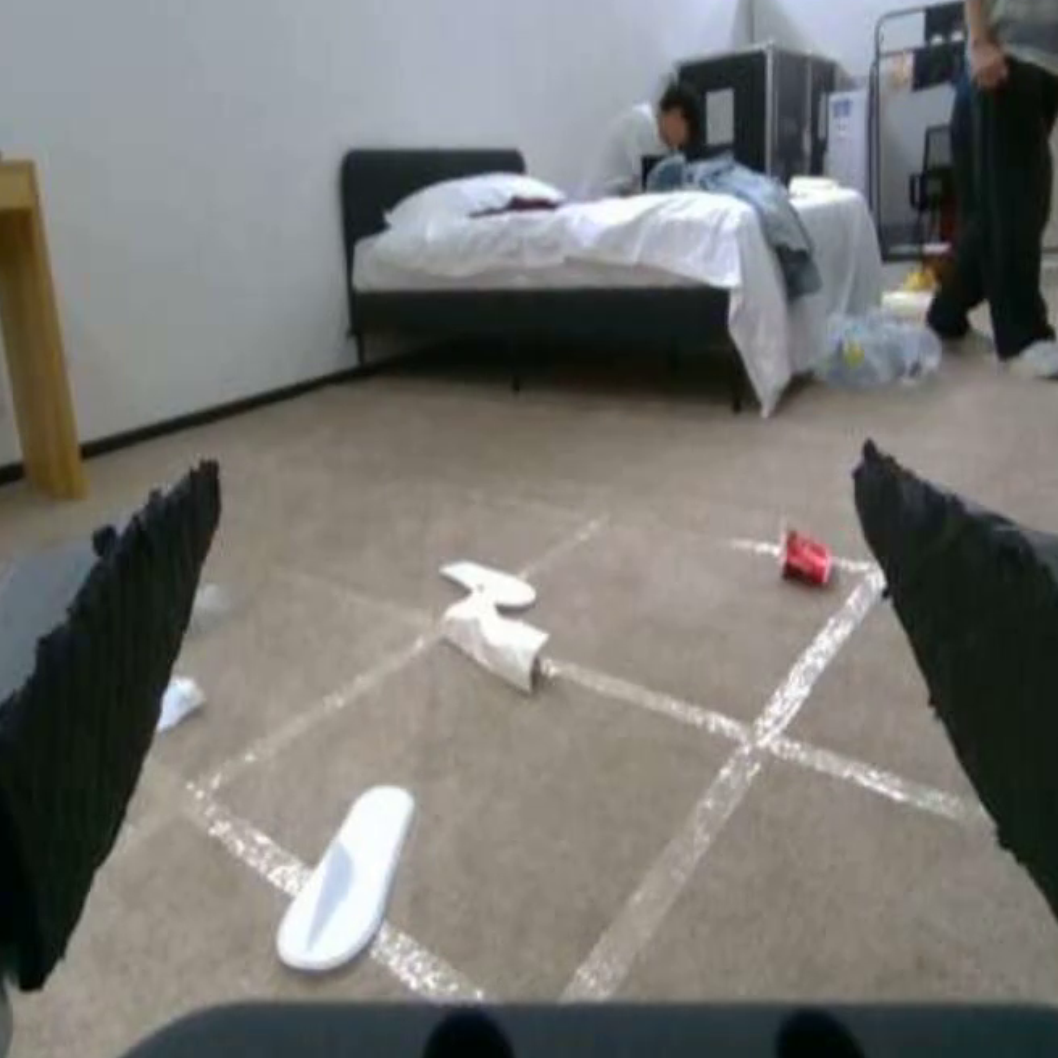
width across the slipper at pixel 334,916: 93 mm
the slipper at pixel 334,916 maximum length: 252 mm
